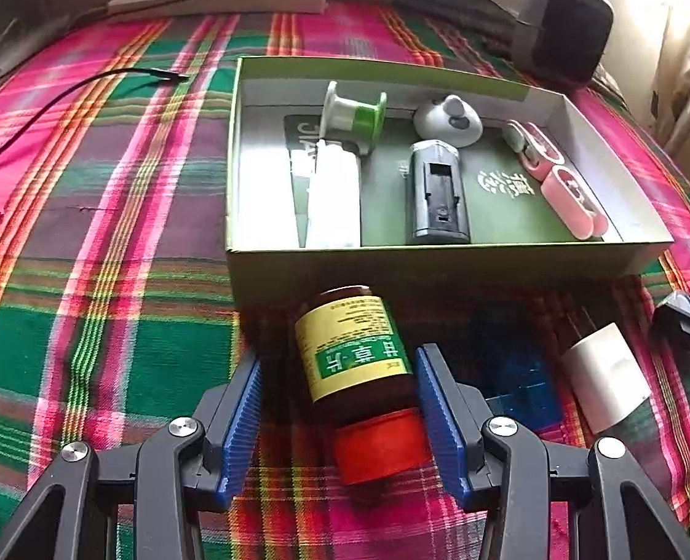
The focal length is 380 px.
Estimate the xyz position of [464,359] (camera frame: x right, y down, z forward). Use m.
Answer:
(0.047, 0.032, 0.141)

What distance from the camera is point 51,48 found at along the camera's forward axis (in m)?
0.255

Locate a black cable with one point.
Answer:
[37, 120]

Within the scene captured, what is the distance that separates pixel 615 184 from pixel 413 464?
228 mm

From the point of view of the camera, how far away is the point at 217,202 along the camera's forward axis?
6.51 inches

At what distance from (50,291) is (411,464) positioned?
153mm

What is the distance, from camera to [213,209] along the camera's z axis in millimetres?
163

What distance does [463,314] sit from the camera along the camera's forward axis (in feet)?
0.499

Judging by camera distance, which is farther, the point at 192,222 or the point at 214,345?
the point at 192,222

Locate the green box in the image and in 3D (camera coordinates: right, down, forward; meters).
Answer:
[438, 263], at (0.032, -0.005, 0.128)

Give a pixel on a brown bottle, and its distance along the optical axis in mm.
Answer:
(355,361), 105 mm

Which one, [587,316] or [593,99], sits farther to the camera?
[593,99]

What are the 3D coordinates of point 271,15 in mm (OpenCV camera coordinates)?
(-79, -285, 332)

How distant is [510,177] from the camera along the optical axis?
0.695 feet

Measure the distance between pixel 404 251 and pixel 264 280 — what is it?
0.150ft

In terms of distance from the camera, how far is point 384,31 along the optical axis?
343mm

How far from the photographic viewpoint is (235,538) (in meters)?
0.093

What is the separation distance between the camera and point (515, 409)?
0.397 feet

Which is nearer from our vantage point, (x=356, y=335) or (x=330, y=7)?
(x=356, y=335)

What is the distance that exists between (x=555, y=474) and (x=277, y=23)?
406 millimetres
